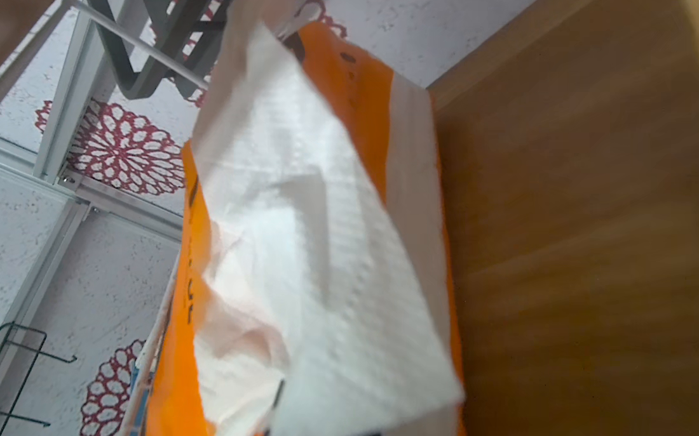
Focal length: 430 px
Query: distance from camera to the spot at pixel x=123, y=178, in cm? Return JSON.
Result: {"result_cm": 62.1}
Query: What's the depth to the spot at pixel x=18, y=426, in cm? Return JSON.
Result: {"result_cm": 52.7}
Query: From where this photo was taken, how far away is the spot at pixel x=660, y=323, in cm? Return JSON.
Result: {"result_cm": 10.5}
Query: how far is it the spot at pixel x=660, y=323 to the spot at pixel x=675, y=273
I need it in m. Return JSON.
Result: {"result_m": 0.011}
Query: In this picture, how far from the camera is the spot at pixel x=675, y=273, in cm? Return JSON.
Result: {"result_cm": 10.6}
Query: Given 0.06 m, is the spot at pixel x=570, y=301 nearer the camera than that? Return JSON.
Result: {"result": false}
